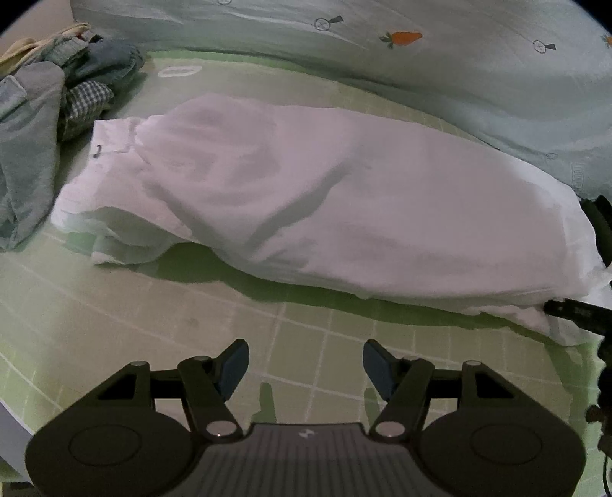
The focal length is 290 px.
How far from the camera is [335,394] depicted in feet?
0.65

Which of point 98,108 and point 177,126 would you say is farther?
point 98,108

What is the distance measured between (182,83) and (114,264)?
1.238 feet

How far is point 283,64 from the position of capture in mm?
445

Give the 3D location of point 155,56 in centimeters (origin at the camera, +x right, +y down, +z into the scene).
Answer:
(-33.8, -50.0, 43.4)

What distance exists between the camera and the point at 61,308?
0.19 metres

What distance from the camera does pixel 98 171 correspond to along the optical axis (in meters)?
0.20

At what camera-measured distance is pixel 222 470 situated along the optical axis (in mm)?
46

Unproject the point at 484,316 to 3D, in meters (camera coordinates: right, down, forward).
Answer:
(0.188, 0.040, 0.256)

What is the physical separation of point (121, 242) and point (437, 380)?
25.2cm

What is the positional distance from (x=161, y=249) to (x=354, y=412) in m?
0.20

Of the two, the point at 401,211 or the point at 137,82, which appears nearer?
the point at 401,211

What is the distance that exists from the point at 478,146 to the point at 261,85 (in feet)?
1.31

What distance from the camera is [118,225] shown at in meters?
0.19

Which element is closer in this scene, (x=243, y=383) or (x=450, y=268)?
(x=243, y=383)

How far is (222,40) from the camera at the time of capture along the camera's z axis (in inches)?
16.08

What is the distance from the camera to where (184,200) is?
0.19 m
